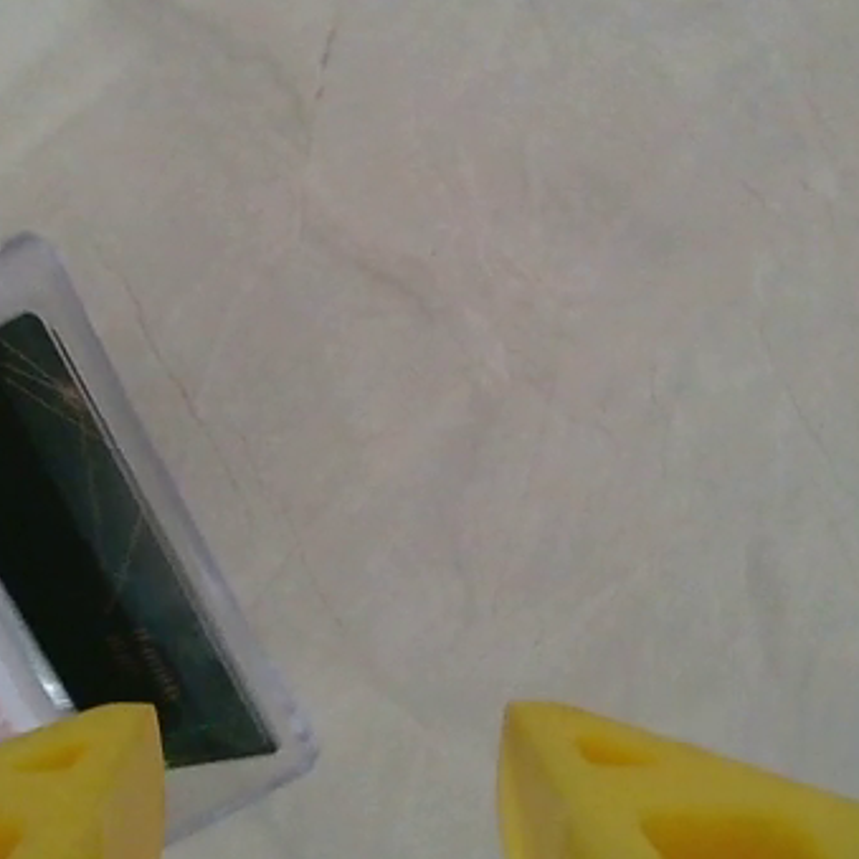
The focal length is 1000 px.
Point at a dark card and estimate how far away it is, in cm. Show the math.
Location: (36, 480)
Endpoints: (15, 603), (155, 528)
Apparent size = sqrt((155 - 15)^2 + (603 - 528)^2) = 159 px
Real size: about 2.8 cm
Distance from the camera = focal length * real size / apparent size = 1000 * 2.8 / 159 = 17.6 cm
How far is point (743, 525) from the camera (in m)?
0.277
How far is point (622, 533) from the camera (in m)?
0.264
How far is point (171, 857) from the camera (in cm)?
22.9
